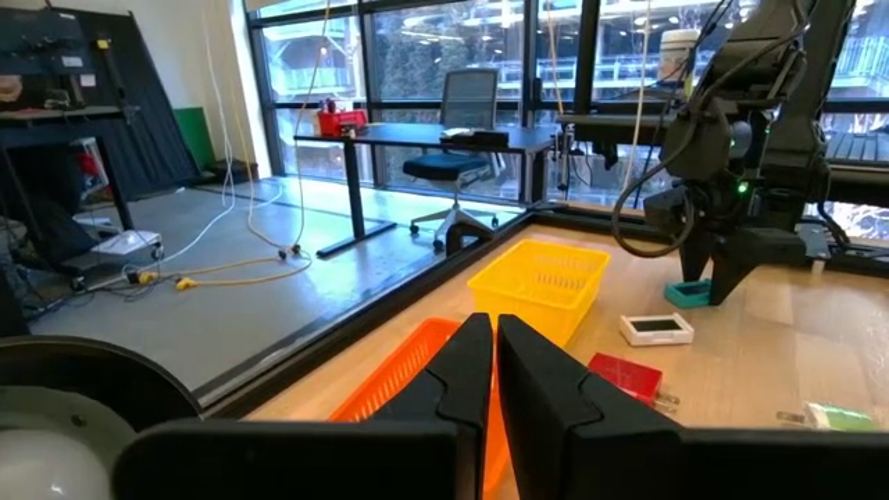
How far is the red block at <634, 377> laterally from where the fingertips are, in cm? Just the number. Use signs: + is left.
-13.8

The red block at <634, 377> — how far ahead of the fingertips along the approach axis, in cm? Just the number.
20.9

How far vertically does the red block at <634, 377> sit from the gripper's forward line, in the gripper's own frame, in cm? Just the number. Positive means down.
+16.0

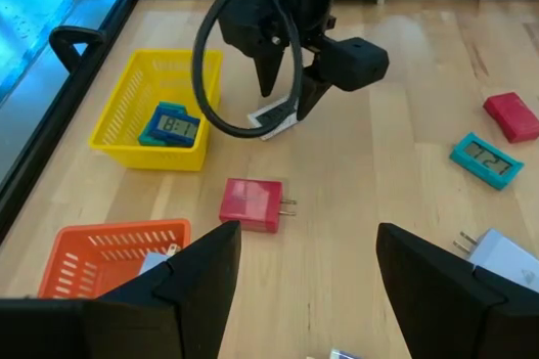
How far is the yellow bin at <154, 83> laterally from where the fingertips are, in cm? Just the number. Count left as positive.
+17.1

The yellow bin at <154, 83> — how far ahead of the fingertips along the approach axis, in cm? Just the number.
35.0

How far vertically does the orange bin at <100, 252> sit from the gripper's forward line, in the gripper's own frame, in cm? Just the number. Positive means down.
+11.0

